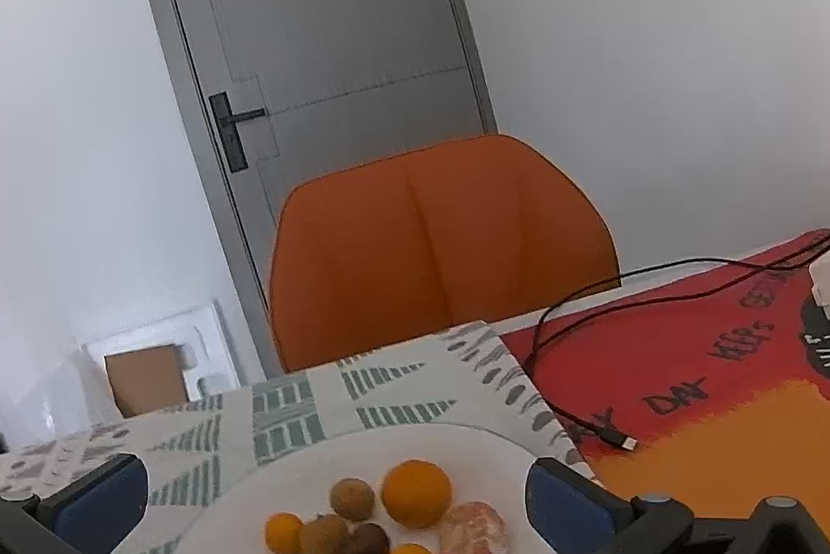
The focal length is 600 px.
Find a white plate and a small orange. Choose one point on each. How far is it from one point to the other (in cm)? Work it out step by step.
White plate: at (485, 466), depth ≈ 31.1 cm
Small orange: at (415, 487), depth ≈ 30.6 cm
Difference in the image plane ≈ 4.0 cm
Depth difference = 31.1 − 30.6 = 0.5 cm
Straight-line distance = √(difference in the image plane² + depth difference²) = √(4.0² + 0.5²) = 4.0 cm
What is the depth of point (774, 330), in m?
0.39
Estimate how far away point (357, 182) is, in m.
0.82
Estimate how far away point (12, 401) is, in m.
1.80
